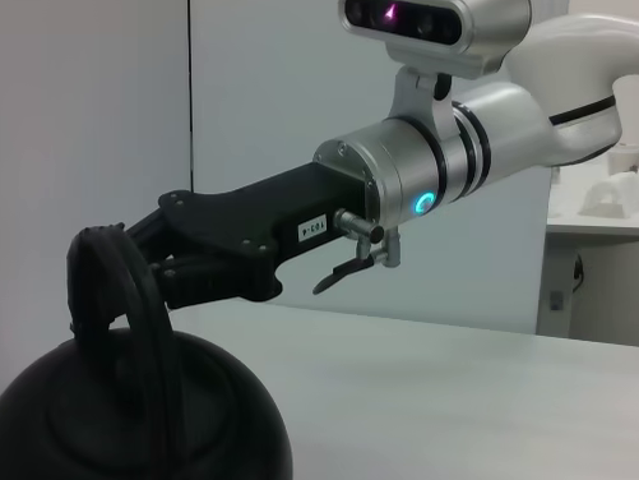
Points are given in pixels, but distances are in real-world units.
What's the straight distance from the spot at (325, 56) over to the spot at (311, 300)? Approx. 27.9 cm
depth from camera for the spot at (463, 414) Approx. 63.9 cm
Could you work out the distance between the spot at (607, 190) and the spot at (304, 257)? Approx. 109.6 cm
